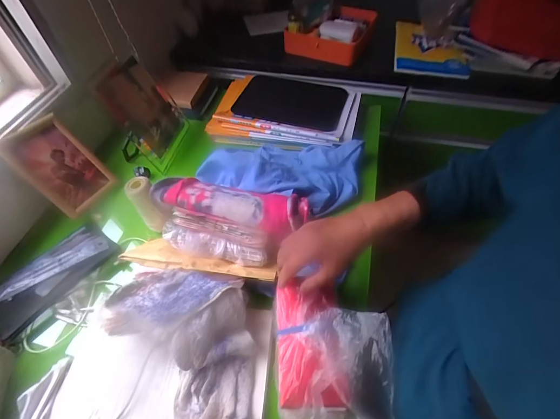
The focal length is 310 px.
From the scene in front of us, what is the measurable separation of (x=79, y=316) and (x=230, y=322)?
0.284 metres

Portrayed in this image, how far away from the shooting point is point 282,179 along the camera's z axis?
60.4cm

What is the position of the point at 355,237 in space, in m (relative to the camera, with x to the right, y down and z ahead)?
(0.098, 0.037, 0.396)

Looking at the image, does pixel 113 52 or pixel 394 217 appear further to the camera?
pixel 113 52

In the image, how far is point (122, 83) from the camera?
656 mm

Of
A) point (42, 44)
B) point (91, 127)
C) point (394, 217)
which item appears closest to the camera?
point (394, 217)

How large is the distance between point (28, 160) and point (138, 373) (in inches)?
18.04

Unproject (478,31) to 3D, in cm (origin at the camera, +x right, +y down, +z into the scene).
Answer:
(64.1, -57.5, 99.2)

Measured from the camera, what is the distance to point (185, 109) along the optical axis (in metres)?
0.839

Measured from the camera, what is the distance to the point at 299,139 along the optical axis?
2.411ft

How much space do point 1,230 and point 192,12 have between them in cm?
108.9

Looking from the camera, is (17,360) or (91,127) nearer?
(17,360)

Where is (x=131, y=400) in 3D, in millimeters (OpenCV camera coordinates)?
(-207, 266, 427)

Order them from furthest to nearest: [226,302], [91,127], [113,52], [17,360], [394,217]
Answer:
1. [91,127]
2. [113,52]
3. [17,360]
4. [226,302]
5. [394,217]

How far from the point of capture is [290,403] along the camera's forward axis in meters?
0.372

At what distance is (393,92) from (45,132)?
961 millimetres

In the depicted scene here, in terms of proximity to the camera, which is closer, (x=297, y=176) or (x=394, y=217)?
(x=394, y=217)

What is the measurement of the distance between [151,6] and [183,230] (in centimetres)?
117.1

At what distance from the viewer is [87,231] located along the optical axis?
63.1 centimetres

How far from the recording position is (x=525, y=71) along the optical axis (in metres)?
0.951

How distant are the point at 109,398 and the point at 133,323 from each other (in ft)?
0.373

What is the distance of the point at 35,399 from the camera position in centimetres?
42.1

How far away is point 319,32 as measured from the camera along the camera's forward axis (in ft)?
3.744
